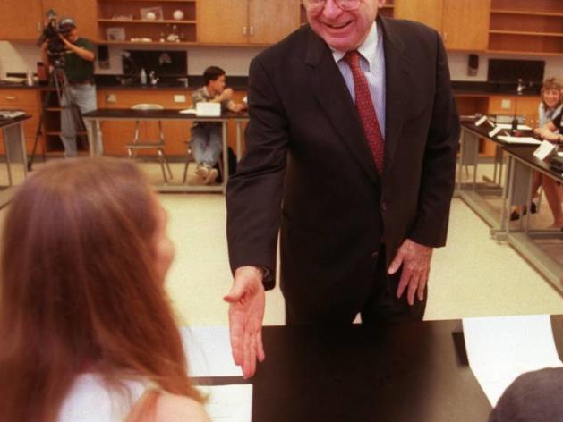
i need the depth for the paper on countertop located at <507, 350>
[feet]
Approximately 5.9ft.
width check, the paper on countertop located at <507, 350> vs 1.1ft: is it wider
no
